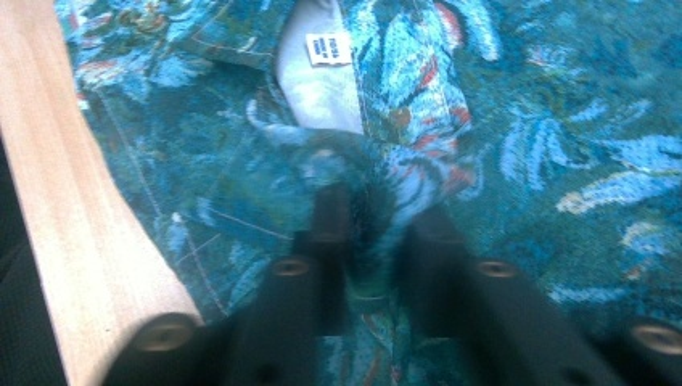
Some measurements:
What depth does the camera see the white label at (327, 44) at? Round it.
4 in

